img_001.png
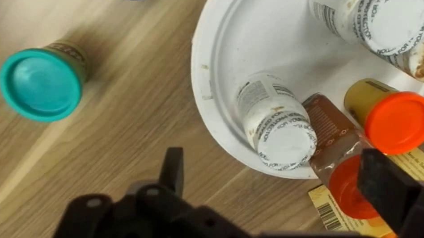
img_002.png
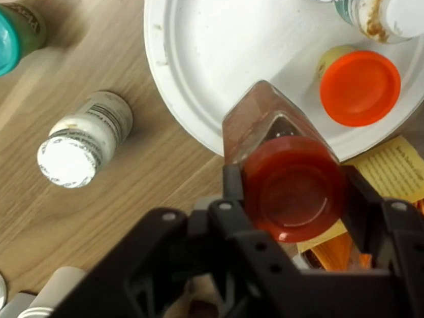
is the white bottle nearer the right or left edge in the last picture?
left
